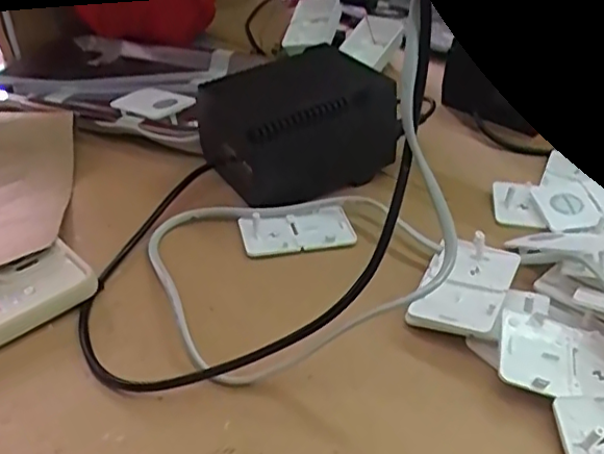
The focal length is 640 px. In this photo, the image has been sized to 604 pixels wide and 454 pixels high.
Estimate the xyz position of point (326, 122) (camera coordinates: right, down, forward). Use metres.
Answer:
(0.020, -0.086, 0.526)

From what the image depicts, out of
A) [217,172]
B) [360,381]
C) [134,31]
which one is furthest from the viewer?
[134,31]

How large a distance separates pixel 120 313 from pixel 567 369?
288 millimetres

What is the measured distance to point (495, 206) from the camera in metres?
0.539

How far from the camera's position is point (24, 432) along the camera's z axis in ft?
1.152

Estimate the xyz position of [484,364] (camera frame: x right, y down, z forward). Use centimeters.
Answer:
(11.4, 8.6, 39.8)

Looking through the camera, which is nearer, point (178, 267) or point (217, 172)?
point (178, 267)

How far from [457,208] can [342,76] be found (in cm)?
14.5

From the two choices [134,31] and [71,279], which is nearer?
[71,279]

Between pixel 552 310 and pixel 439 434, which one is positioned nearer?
pixel 439 434

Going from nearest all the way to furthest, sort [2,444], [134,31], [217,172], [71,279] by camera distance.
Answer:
[2,444]
[71,279]
[217,172]
[134,31]

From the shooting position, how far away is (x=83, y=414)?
1.161 feet

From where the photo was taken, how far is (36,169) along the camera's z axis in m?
0.572

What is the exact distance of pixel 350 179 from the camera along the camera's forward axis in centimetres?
56.8

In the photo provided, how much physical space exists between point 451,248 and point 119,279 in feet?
0.810

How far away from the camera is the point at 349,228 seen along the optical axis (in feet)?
1.681

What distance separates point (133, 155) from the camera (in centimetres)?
63.1

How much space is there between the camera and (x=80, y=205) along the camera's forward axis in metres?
0.539

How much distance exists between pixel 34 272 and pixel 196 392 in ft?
0.522

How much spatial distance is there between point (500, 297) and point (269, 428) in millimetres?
170

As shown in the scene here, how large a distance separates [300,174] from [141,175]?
17.0 cm

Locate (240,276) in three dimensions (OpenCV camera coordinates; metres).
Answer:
(-0.046, 0.037, 0.477)

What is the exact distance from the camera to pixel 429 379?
0.392 m
